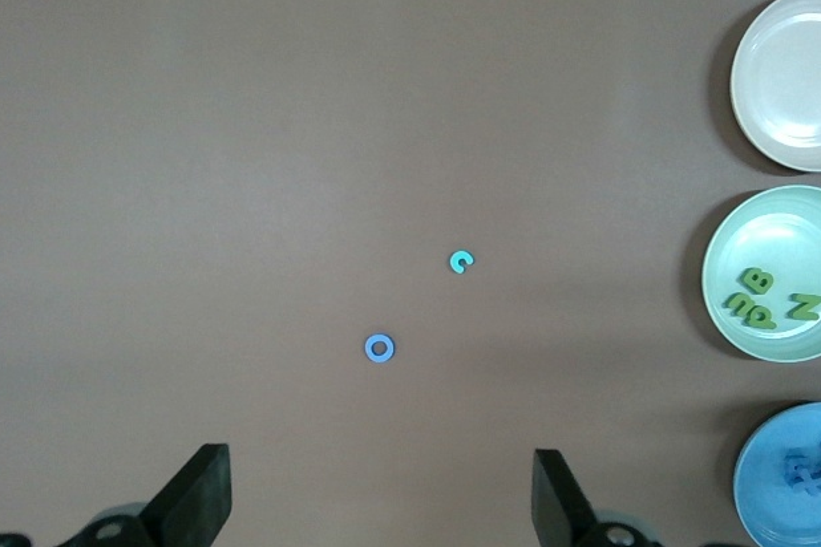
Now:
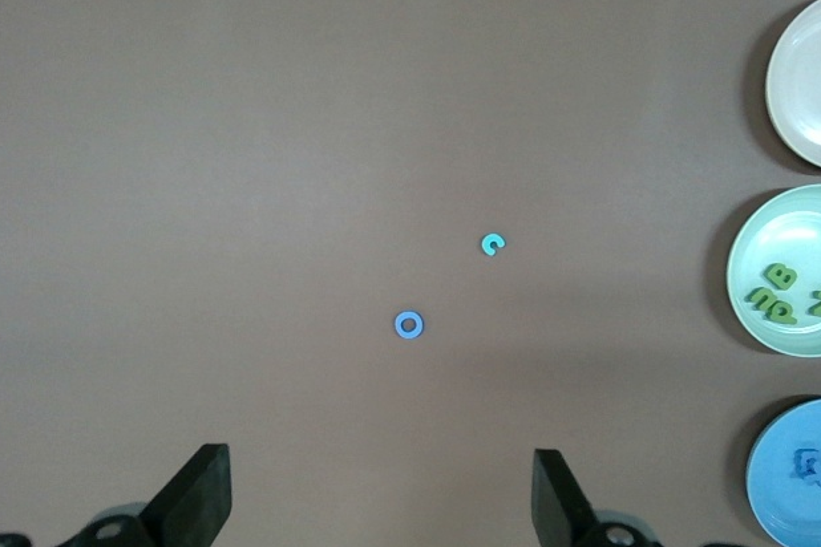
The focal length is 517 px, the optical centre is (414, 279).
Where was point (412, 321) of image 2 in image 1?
[383, 345]
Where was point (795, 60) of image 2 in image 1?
[759, 60]
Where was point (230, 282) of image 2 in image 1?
[193, 312]
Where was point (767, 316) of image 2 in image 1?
[745, 322]
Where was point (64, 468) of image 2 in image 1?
[30, 513]
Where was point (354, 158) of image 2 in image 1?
[314, 180]
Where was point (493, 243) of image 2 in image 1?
[462, 260]
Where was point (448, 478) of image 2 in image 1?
[428, 503]
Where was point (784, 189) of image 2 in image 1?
[756, 191]
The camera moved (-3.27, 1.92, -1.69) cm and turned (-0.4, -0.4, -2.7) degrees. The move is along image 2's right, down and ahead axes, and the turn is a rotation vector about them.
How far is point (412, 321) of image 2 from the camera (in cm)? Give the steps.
Match in image 1: (383, 345)
Lens distortion: small
With the camera's turn undone = (383, 345) rotated by (0.4, 0.4, 2.7) degrees = (384, 340)
Disparity in x = 384 − 412 = -28 px
Pixels from centre = 384 − 414 = -30 px
Depth = (focal length × move right − pixels from centre × move ahead) / disparity = (517 × (-3.27) − (-30) × (-1.69)) / (-28) = (-1690.59 − 50.7) / (-28) = -1741.29 / (-28) = 62.2 cm
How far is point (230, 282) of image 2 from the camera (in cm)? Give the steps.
Match in image 1: (193, 312)
Lens distortion: small
With the camera's turn undone = (193, 312) rotated by (0.4, 0.4, 2.7) degrees = (196, 298)
Disparity in x = 196 − 230 = -34 px
Pixels from centre = 196 − 414 = -218 px
Depth = (focal length × move right − pixels from centre × move ahead) / disparity = (517 × (-3.27) − (-218) × (-1.69)) / (-34) = (-1690.59 − 368.42) / (-34) = -2059.01 / (-34) = 60.6 cm
